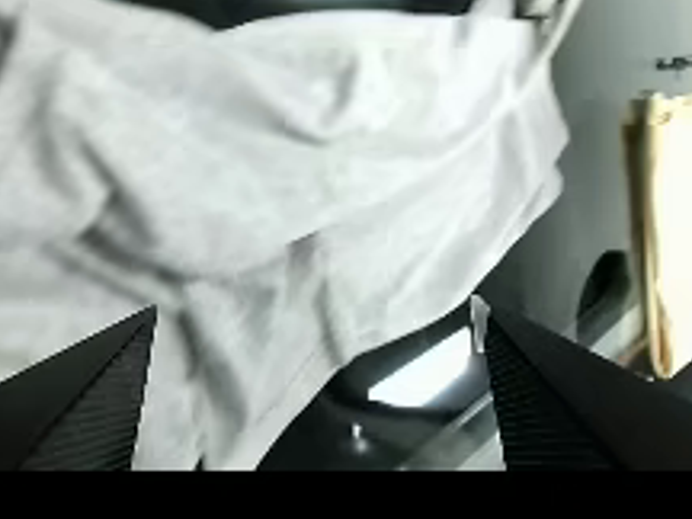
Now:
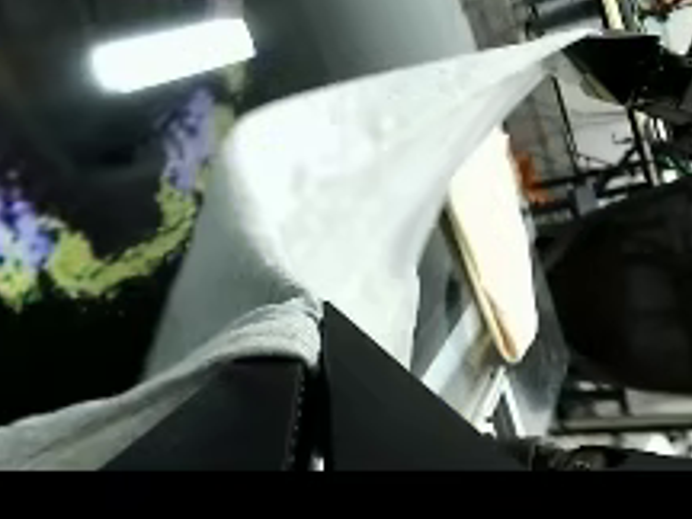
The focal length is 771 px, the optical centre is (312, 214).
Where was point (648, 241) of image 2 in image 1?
out of view
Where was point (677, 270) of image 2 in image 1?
out of view
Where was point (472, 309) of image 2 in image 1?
[638, 309]
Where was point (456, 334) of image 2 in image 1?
[615, 331]
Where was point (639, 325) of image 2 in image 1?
out of view
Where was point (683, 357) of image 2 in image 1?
out of view
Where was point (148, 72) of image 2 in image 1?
out of view
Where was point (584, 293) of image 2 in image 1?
out of view
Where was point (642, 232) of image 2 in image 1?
out of view
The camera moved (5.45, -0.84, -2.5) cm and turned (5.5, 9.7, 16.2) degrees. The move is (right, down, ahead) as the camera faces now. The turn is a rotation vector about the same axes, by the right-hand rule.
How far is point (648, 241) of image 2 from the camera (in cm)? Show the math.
In image 1: out of view, so can't triangulate
Depth by eye ≈ 168.0 cm
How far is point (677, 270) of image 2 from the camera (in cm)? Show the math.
In image 1: out of view, so can't triangulate
Depth by eye ≈ 163.3 cm
